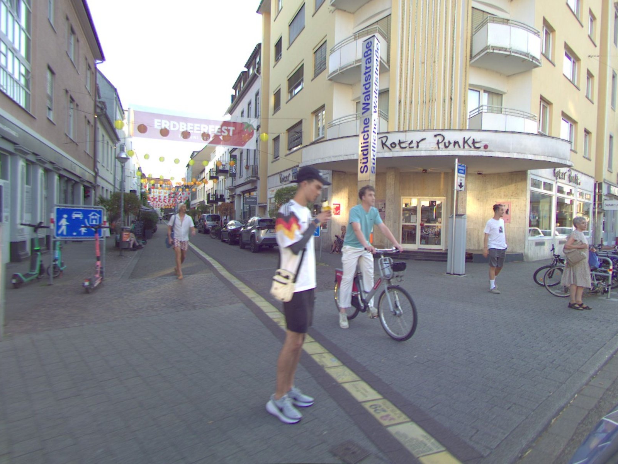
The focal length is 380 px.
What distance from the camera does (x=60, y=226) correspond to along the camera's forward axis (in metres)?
7.80

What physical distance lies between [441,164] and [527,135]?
10.2 ft

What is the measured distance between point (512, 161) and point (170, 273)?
1232 centimetres

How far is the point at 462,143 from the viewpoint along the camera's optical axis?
1258 centimetres

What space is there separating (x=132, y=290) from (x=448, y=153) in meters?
10.7

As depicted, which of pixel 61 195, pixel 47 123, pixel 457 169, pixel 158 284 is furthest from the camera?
pixel 61 195

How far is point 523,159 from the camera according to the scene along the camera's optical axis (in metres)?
13.7

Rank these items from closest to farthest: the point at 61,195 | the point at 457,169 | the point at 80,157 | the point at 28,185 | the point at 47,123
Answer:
the point at 457,169, the point at 28,185, the point at 47,123, the point at 61,195, the point at 80,157

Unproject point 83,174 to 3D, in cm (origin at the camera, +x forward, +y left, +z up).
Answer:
(2059, 1217, 298)

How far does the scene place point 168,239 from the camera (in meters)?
9.15

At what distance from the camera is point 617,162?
2618cm

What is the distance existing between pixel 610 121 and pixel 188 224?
27.4 m

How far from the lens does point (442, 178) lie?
16.4m

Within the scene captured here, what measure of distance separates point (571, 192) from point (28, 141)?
913 inches

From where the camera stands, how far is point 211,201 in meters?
52.1

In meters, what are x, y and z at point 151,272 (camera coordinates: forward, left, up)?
(9.33, 3.84, -0.94)

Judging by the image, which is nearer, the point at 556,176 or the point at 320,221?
the point at 320,221

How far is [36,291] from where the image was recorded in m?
6.64

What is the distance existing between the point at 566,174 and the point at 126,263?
19.4 meters

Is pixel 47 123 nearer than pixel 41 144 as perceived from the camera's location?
No

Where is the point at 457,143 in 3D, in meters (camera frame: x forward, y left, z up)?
(12.62, -4.88, 2.80)

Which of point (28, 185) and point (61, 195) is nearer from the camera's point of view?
point (28, 185)

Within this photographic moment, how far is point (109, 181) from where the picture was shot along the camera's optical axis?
107 ft
